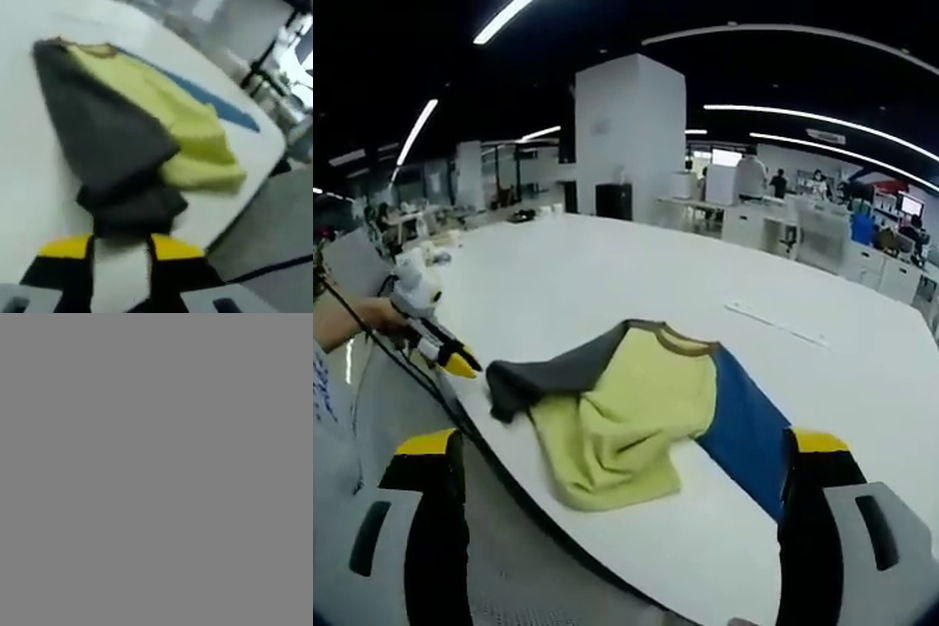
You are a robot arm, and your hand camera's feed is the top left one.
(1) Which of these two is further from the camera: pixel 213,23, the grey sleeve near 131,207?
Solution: For pixel 213,23 versus the grey sleeve near 131,207, the deeper object is pixel 213,23.
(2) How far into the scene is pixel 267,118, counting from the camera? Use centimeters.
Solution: Relative to the camera, pixel 267,118 sits at a depth of 81.3cm.
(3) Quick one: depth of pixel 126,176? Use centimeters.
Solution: In this image, the depth of pixel 126,176 is roughly 15.0cm.
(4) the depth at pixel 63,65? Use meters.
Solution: From where the picture was taken, pixel 63,65 is about 0.244m away.
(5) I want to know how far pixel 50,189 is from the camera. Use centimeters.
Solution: Pixel 50,189 is at a depth of 15.7cm.
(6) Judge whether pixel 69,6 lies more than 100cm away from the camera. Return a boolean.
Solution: False
